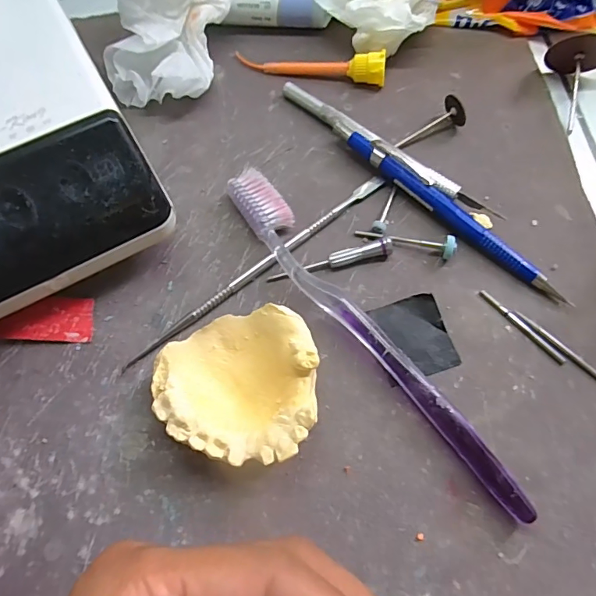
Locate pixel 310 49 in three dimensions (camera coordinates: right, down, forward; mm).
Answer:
(8, -150, 269)

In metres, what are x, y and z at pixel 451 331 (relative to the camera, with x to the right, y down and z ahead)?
(0.067, 0.015, 0.196)

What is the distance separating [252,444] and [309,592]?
0.061m

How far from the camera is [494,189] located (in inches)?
8.89

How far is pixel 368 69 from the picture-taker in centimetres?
24.7

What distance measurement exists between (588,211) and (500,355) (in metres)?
0.089

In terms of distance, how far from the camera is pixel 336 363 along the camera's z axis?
192 millimetres

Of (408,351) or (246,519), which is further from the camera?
(408,351)

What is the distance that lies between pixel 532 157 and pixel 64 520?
27.1 cm

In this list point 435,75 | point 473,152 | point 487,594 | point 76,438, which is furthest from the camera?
point 435,75

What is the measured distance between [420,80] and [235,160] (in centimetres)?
11.8

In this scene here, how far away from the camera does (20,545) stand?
0.547 ft

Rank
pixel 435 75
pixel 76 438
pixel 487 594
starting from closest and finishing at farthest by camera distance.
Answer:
1. pixel 487 594
2. pixel 76 438
3. pixel 435 75

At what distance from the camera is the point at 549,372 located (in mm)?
187

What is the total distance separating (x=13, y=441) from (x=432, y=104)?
0.264 meters

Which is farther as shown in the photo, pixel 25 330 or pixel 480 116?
pixel 480 116

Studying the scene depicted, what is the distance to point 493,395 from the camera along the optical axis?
18.5cm

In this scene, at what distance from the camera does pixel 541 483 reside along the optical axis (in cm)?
17.1

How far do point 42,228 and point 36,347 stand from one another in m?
0.063

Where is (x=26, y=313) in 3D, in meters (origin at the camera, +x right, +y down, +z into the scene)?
(-0.121, 0.007, 0.199)

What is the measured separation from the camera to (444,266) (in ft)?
0.687

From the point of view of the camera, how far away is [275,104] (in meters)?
0.254

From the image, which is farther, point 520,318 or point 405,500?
point 520,318
